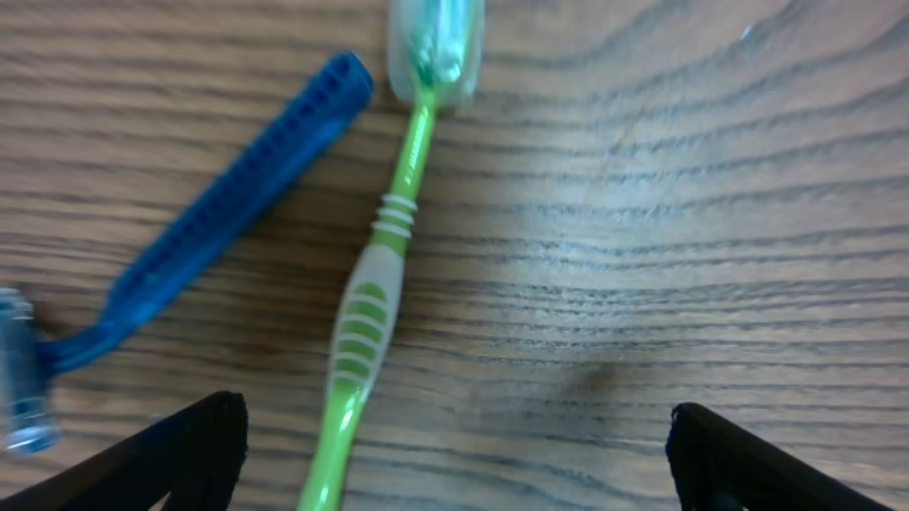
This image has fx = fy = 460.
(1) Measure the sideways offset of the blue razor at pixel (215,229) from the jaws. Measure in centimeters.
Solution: left: 5.9 centimeters
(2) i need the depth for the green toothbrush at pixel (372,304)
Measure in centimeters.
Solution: 10.9 centimeters
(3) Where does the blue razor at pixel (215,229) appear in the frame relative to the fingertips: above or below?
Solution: above
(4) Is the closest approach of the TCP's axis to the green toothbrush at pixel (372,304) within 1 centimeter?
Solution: no
